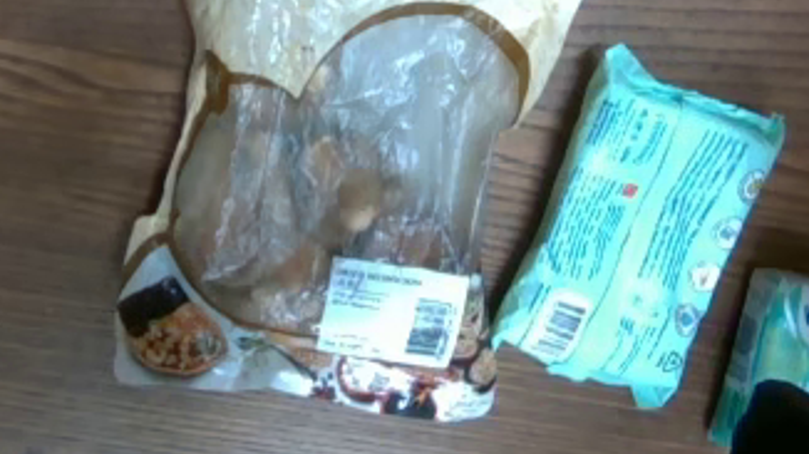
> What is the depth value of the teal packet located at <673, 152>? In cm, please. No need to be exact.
Approximately 29 cm.
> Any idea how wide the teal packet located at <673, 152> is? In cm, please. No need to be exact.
Approximately 7 cm.
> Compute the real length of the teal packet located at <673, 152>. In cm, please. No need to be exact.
Approximately 12 cm.
